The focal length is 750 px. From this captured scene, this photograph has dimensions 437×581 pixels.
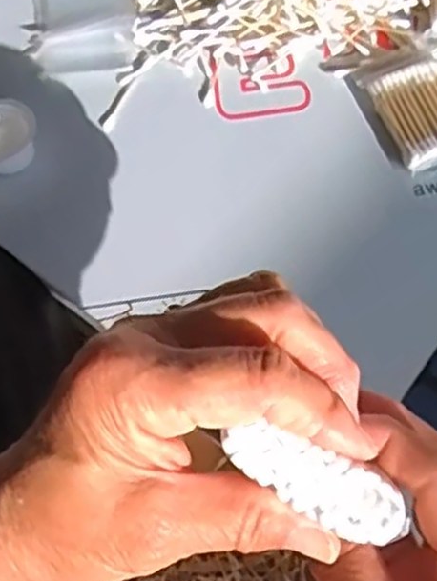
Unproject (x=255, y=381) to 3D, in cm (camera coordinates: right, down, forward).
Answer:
(1.0, 2.5, 20.1)

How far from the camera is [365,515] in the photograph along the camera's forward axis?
0.211m

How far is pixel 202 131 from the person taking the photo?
0.546 meters

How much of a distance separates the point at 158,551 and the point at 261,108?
0.403 meters

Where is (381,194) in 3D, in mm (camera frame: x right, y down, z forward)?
(112, -66, 510)

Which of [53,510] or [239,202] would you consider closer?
[53,510]

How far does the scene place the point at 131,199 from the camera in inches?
20.73

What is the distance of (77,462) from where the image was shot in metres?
0.207

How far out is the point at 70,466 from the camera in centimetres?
20.8

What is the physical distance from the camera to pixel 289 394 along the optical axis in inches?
7.98

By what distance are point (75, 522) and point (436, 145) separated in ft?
1.242

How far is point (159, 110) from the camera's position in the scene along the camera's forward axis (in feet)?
1.819

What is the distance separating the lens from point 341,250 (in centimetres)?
50.6

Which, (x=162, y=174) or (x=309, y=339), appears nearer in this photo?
(x=309, y=339)

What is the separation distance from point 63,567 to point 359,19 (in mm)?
468

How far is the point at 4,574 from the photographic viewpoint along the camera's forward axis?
8.93 inches

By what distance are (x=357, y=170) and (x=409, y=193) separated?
0.130 feet

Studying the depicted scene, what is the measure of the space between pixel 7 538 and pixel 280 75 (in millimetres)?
427

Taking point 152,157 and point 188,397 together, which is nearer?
point 188,397

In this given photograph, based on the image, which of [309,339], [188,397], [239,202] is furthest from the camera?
[239,202]

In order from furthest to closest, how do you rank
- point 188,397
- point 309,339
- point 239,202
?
point 239,202 > point 309,339 > point 188,397

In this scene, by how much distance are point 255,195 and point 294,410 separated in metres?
0.335

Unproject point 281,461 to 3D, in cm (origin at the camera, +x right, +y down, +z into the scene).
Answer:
(1.8, 4.9, 21.6)
